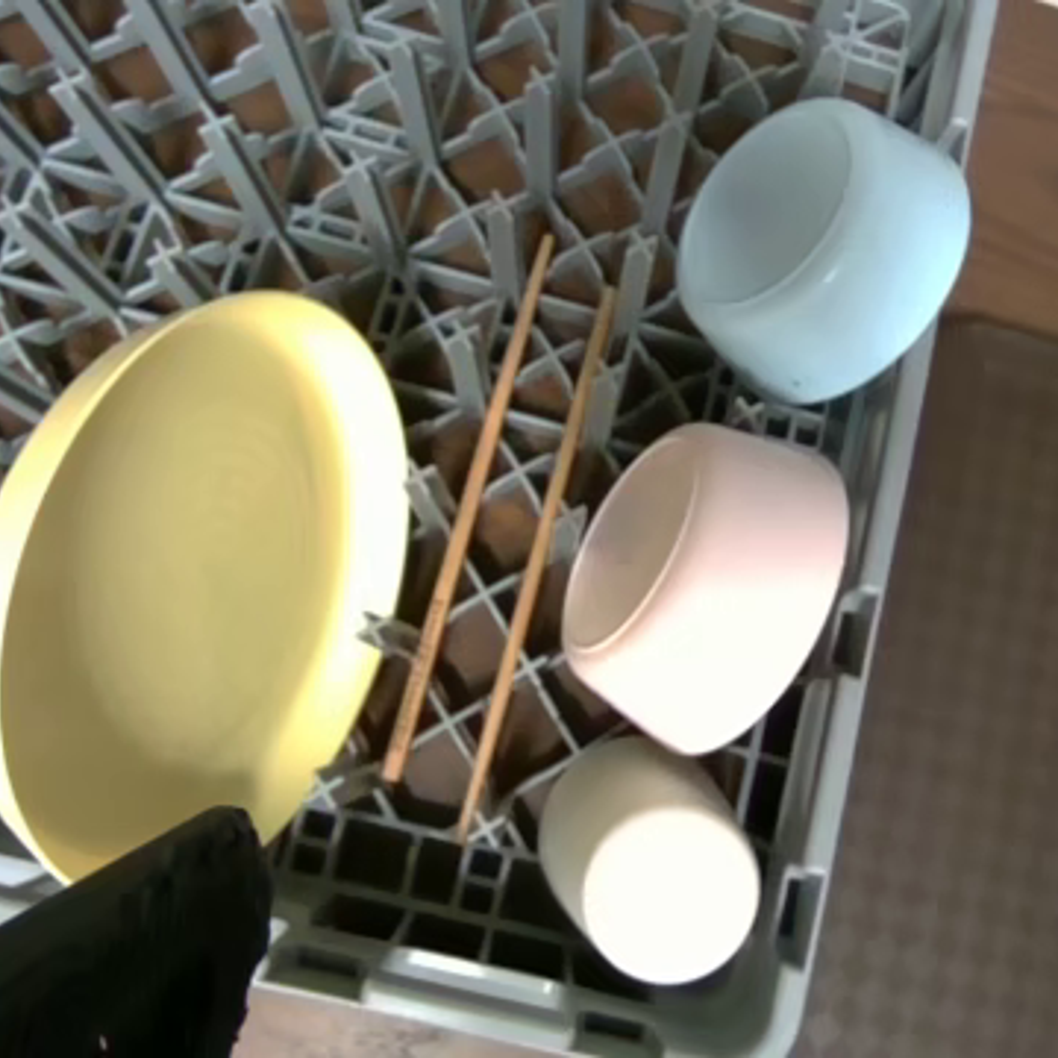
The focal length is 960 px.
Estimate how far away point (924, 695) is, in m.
0.42
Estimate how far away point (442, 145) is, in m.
0.43
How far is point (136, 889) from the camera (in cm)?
7.6
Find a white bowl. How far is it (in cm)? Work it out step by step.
Location: (827, 216)
Endpoints: (717, 350), (925, 142)
Span in the image = √((925 − 717)² + (350 − 142)²) = 294 px
Actual span ≈ 10.4 cm
Depth = focal length × actual span / span in the image = 960 × 10.4 / 294 = 34.0 cm
